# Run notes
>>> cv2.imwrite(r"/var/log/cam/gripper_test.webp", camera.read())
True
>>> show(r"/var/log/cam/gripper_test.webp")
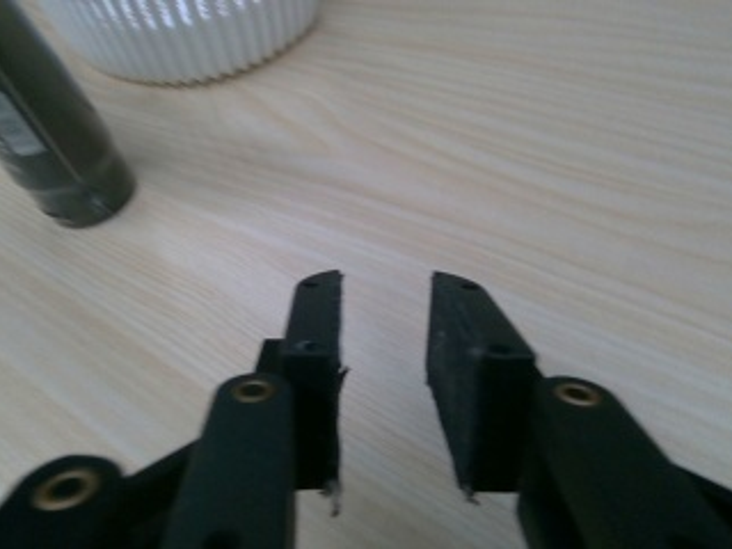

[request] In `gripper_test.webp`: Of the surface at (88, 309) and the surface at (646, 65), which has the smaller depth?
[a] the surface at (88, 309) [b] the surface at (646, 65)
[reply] [a]
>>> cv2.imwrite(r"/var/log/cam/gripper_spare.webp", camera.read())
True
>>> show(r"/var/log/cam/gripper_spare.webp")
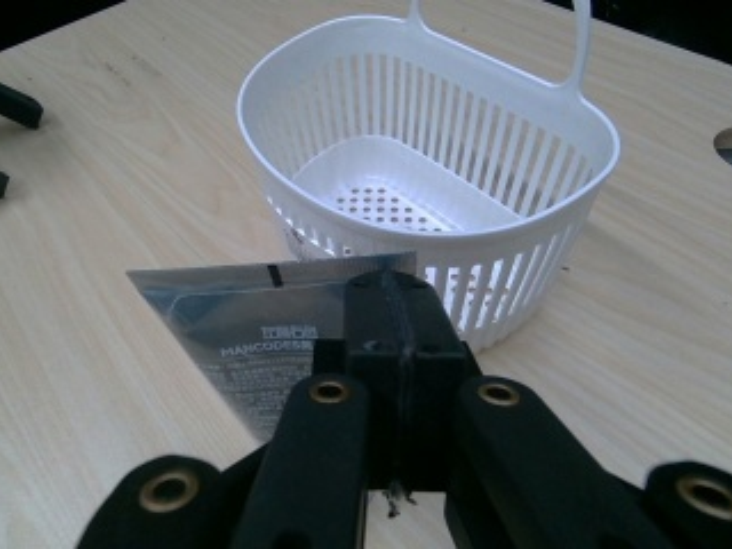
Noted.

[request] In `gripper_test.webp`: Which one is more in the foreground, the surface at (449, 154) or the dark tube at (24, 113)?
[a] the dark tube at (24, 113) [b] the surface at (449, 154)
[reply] [a]
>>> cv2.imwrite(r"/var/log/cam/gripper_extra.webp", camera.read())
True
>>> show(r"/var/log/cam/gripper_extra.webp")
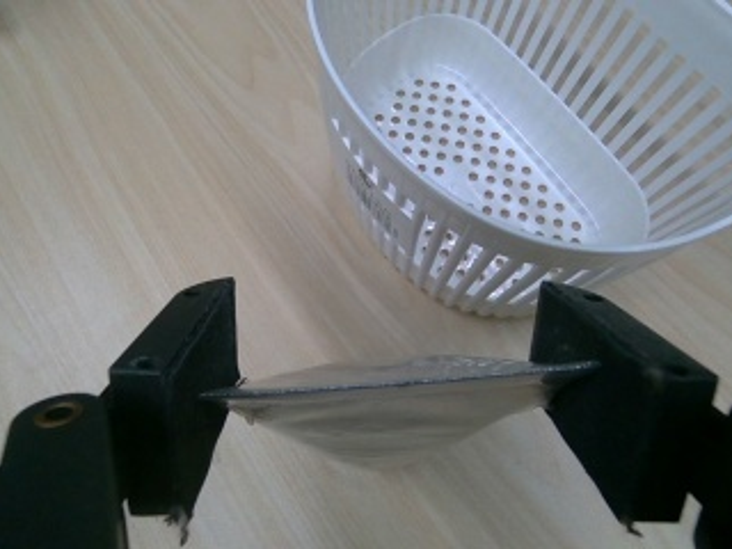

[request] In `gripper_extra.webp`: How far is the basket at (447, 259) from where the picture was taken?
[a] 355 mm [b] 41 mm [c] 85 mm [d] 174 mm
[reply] [d]
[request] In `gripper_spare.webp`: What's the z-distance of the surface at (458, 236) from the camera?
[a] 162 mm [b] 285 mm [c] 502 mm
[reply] [a]
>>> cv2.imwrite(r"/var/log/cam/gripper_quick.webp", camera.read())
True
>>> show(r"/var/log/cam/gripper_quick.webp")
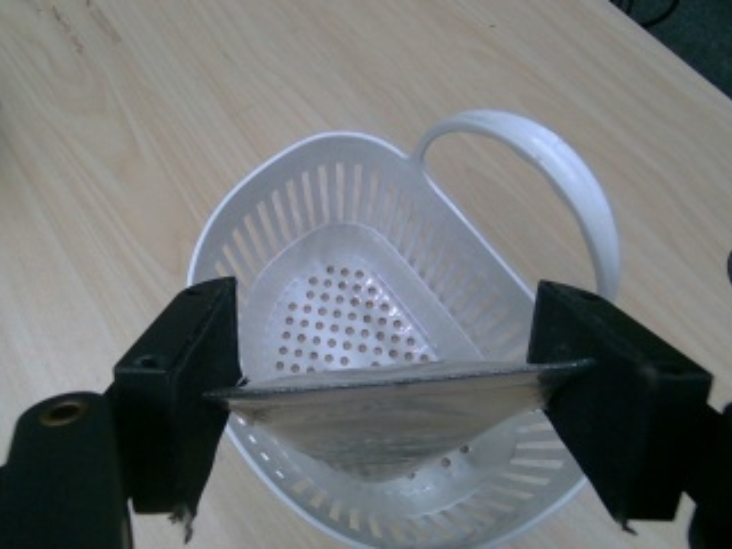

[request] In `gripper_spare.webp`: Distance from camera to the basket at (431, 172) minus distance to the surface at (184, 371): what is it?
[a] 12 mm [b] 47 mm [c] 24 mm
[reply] [b]
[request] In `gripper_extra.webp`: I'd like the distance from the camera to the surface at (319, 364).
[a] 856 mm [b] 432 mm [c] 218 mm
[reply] [c]
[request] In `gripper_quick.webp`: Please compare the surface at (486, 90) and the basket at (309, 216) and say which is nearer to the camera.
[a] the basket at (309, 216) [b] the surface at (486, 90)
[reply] [a]
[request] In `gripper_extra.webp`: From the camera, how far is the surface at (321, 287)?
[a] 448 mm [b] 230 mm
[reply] [b]
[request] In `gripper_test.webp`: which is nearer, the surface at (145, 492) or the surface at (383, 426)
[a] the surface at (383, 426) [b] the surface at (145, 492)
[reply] [b]
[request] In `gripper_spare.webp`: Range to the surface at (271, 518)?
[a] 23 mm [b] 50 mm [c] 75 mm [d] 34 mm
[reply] [b]
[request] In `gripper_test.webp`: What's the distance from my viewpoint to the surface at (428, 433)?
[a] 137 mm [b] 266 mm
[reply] [a]
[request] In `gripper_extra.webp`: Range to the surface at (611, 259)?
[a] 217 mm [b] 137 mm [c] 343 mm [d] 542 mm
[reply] [b]
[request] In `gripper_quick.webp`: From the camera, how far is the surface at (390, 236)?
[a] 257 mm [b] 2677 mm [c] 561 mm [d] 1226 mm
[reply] [a]
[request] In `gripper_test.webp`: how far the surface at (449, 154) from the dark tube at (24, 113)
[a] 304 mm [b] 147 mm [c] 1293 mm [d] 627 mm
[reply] [b]
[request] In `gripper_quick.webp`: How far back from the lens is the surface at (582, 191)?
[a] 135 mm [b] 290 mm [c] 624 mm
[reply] [a]
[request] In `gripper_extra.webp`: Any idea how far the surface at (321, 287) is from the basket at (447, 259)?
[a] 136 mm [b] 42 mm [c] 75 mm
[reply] [c]
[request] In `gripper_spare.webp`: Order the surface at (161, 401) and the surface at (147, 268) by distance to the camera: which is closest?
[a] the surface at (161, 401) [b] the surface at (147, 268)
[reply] [a]
